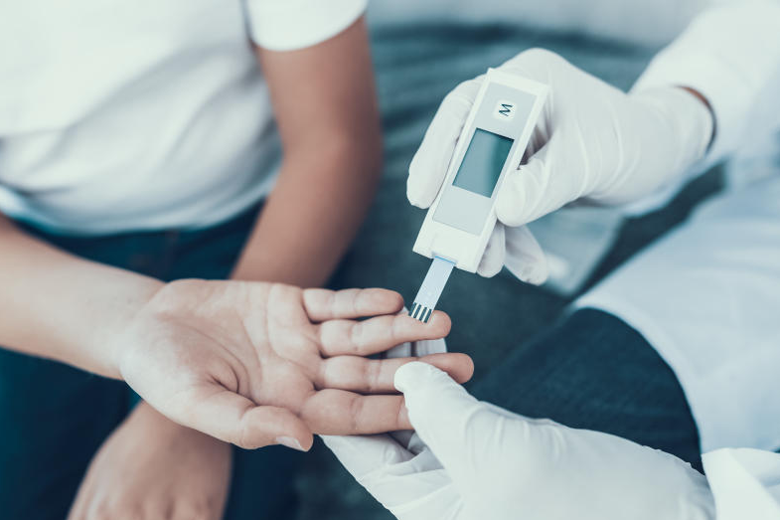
nearer to lens (the white latex glove seen at (538, 494) / pixel (44, 496)): the white latex glove seen at (538, 494)
sensor-to-white plastic casing distance: 41.7 centimetres
pixel (618, 495) z-depth: 39.1 centimetres
